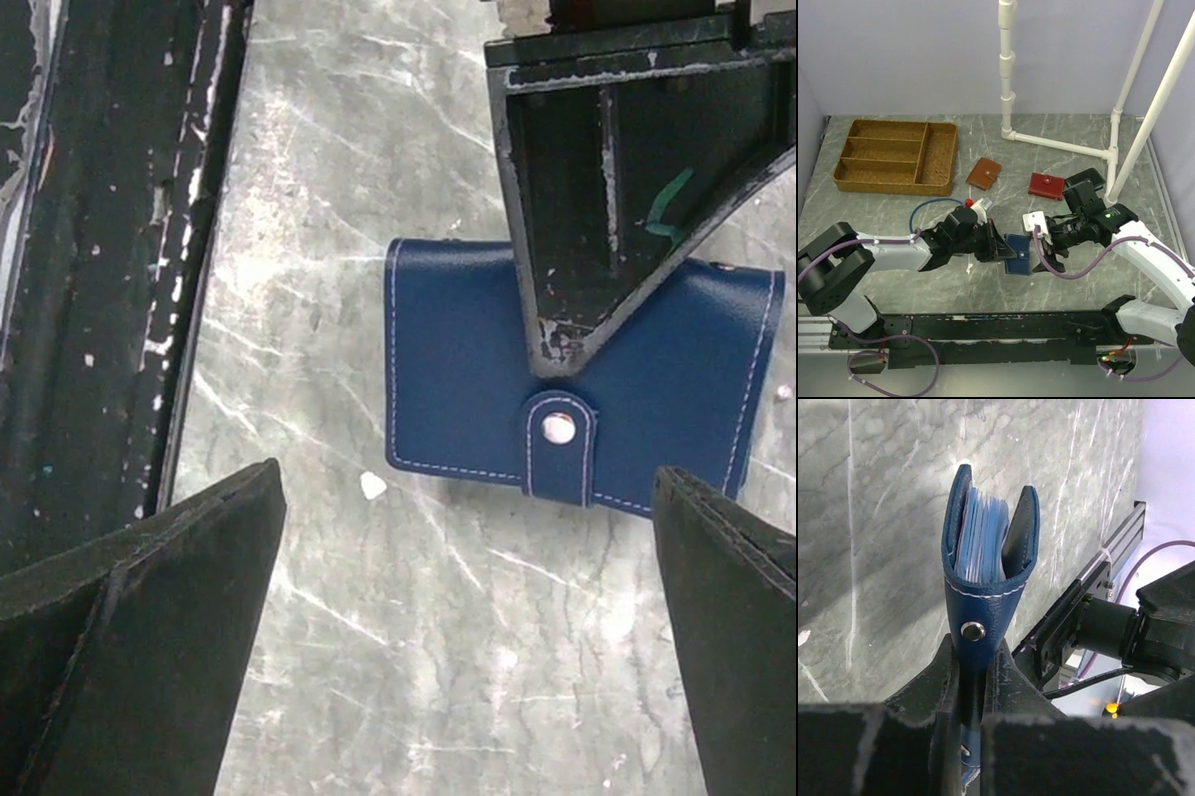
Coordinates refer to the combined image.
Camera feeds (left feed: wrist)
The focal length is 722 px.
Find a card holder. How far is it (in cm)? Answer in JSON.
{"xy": [439, 374], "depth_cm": 20.6}
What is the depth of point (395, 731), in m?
0.263
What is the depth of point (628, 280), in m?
0.178
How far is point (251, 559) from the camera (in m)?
0.131
